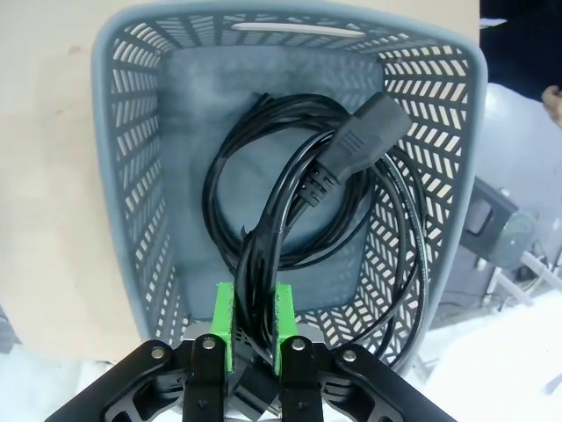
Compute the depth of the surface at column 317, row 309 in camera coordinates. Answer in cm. 36.6
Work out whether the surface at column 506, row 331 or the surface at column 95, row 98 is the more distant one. surface at column 506, row 331
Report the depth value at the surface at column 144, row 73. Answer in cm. 19.1
